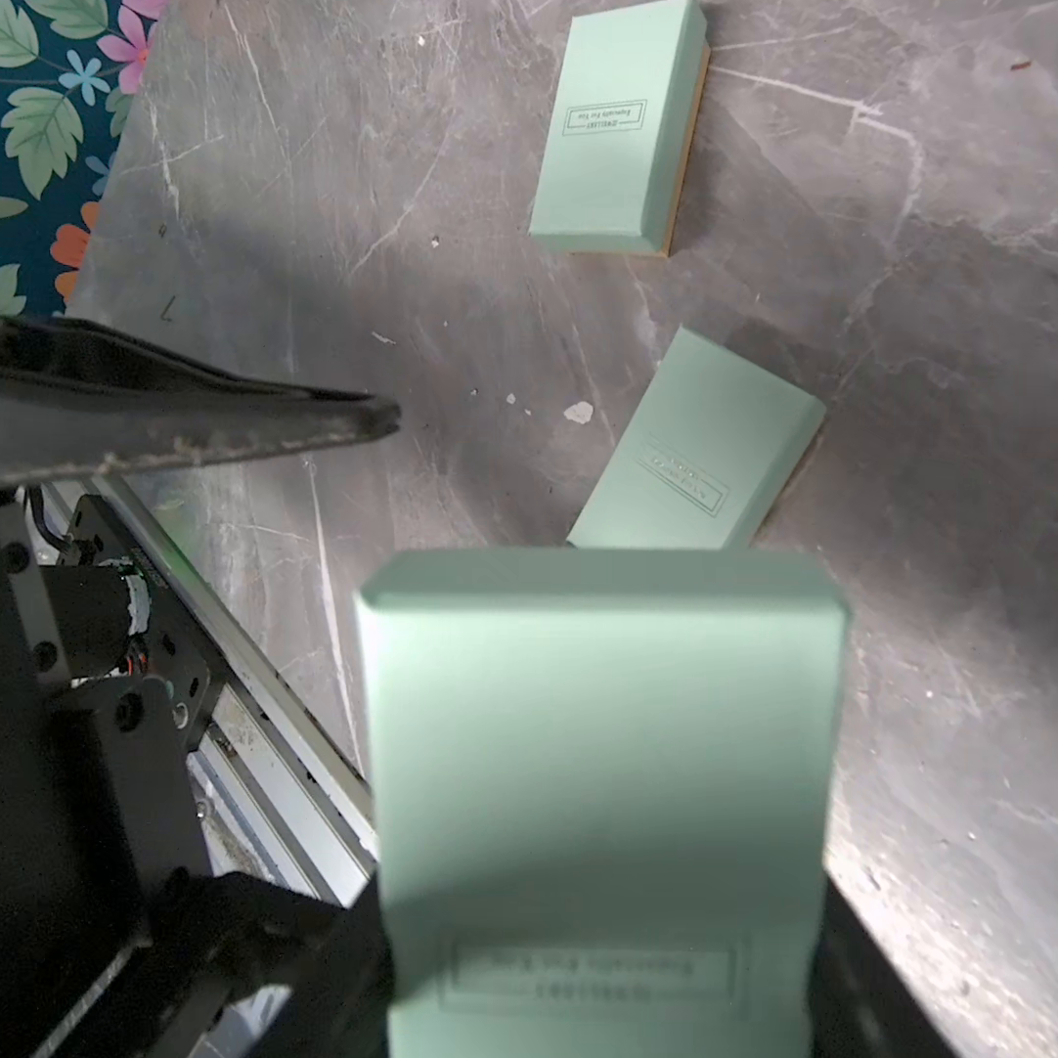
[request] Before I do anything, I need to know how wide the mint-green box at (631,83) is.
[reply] 5.3cm
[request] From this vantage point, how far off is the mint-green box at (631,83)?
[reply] 23.5cm
